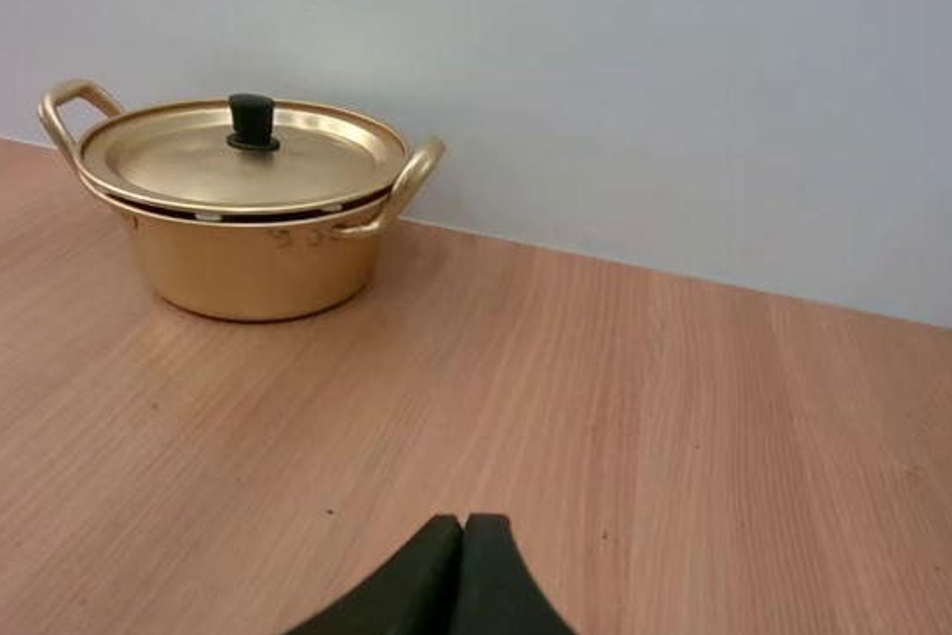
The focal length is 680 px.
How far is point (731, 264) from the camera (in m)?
0.479
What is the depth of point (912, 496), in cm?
33.0
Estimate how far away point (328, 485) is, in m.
0.282
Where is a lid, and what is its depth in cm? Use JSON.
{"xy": [248, 152], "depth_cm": 35.8}
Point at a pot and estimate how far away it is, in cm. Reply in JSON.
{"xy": [255, 203], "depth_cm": 31.9}
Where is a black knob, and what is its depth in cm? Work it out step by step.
Location: (251, 112)
Edge pixels: (253, 95), (253, 149)
Span in the image = 149 - 95 = 54 px
Actual span ≈ 2.8 cm
Depth = focal length × actual span / span in the image = 680 × 2.8 / 54 = 35.3 cm
